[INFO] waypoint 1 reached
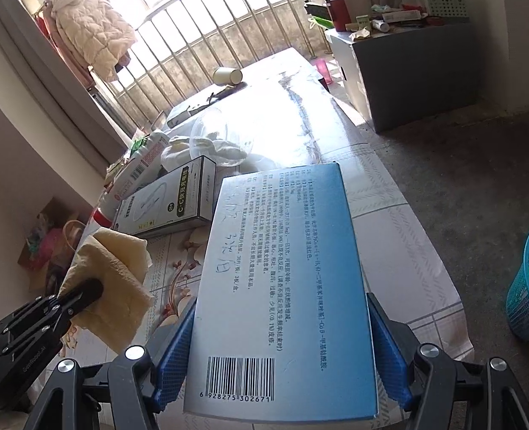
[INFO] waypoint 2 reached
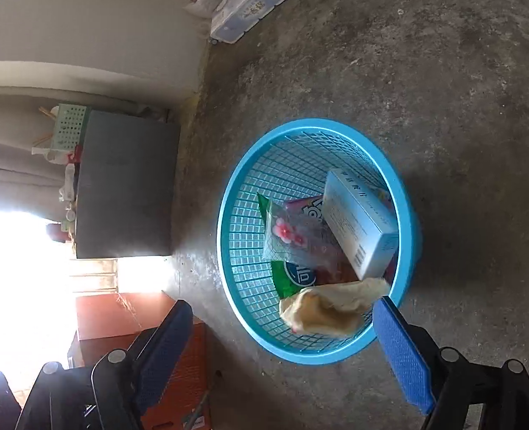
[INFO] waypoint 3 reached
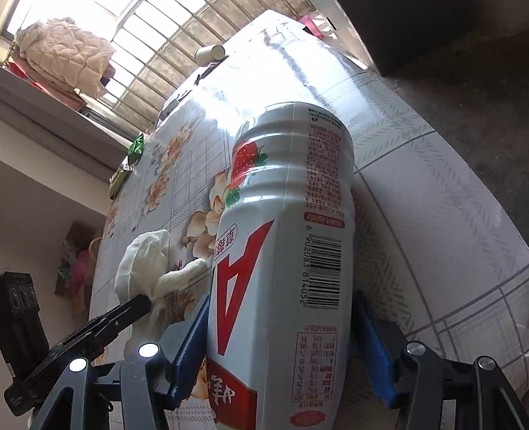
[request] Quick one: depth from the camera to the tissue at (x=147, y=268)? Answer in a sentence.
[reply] The camera is 21.7 centimeters from the tissue at (x=147, y=268).
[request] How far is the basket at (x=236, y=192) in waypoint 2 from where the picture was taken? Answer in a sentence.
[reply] That's 33.8 centimeters.
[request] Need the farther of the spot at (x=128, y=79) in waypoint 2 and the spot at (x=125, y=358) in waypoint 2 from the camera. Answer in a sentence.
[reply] That's the spot at (x=128, y=79) in waypoint 2.
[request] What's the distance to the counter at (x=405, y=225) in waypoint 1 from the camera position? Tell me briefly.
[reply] 18.3 centimeters, roughly.
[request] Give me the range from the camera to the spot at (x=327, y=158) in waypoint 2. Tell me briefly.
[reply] 29.8 centimeters.
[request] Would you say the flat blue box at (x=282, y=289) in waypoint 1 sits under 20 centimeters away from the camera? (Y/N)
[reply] Y
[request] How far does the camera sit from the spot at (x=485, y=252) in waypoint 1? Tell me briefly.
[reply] Roughly 51.2 centimeters from the viewpoint.
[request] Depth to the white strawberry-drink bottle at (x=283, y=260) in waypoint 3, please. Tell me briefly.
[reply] 8.5 centimeters or so.
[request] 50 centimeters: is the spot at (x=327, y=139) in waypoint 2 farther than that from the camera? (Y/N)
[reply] N
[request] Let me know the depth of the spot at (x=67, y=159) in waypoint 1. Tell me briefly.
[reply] Somewhere near 106.9 centimeters.
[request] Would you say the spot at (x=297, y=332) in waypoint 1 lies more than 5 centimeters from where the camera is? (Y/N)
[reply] Y
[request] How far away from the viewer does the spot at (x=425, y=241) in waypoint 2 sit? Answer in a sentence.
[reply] The depth is 33.3 centimeters.
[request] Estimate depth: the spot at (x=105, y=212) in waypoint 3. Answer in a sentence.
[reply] I'd say 120.4 centimeters.
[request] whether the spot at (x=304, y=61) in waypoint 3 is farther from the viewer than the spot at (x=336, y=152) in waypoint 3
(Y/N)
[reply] Y
